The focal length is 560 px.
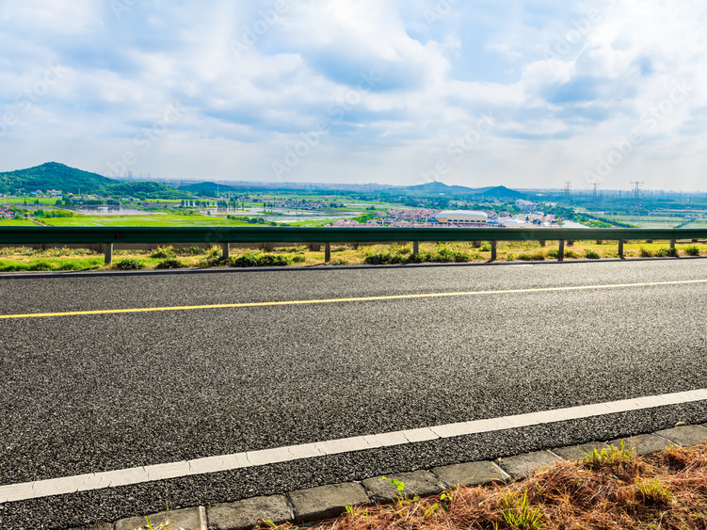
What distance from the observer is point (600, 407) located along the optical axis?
341 cm

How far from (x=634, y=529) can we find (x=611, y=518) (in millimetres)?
93

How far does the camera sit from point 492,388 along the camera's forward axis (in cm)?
377

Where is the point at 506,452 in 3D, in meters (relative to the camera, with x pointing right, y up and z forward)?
(0.78, -0.96, 2.82)

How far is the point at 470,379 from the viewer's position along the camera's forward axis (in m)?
3.94

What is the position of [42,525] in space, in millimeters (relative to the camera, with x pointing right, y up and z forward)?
(-1219, -1025, 2248)

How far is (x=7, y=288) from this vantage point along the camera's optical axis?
7443mm

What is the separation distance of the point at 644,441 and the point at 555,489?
2.71ft

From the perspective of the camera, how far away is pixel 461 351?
4648 mm

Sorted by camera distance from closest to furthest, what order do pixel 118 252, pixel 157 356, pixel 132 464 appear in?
pixel 132 464
pixel 157 356
pixel 118 252

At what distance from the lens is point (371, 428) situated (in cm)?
311

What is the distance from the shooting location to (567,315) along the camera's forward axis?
6067mm

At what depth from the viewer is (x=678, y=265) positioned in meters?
11.2

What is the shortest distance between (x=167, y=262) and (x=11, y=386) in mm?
6402

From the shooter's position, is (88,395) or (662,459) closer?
(662,459)

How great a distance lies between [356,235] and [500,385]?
8243 millimetres

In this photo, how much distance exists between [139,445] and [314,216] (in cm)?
1141

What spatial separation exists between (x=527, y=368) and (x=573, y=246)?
14.5 m

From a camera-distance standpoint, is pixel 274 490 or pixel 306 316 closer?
pixel 274 490

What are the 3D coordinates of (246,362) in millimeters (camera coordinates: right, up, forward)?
(-822, -753, 4323)

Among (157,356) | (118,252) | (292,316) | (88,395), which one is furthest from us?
(118,252)

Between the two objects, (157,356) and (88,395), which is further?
(157,356)

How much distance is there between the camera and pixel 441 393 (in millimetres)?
3683
